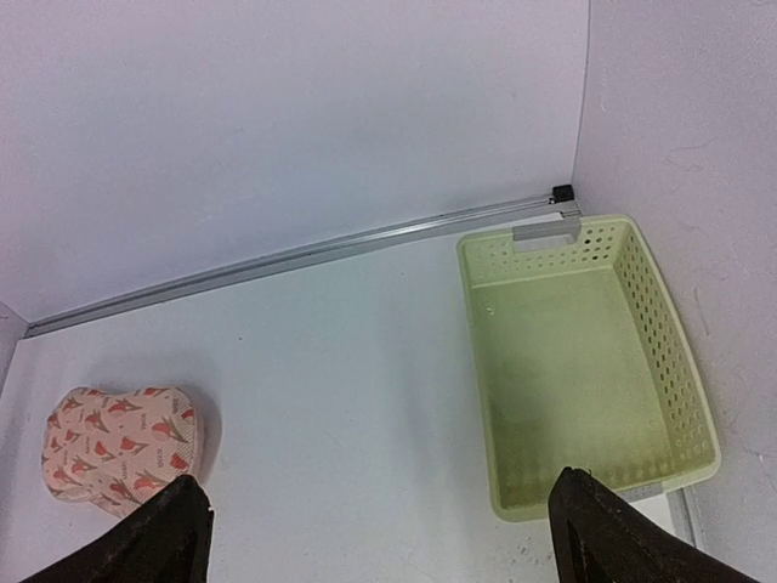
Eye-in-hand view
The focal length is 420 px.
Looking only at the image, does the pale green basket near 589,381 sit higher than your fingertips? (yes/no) Yes.
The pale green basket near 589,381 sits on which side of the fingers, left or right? Right.
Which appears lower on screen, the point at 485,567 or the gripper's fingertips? The point at 485,567.
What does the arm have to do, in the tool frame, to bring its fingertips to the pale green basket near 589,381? 22.3 centimeters to the right, then 17.4 centimeters down, then 25.6 centimeters forward.
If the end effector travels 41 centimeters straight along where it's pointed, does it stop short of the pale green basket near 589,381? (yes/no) No.
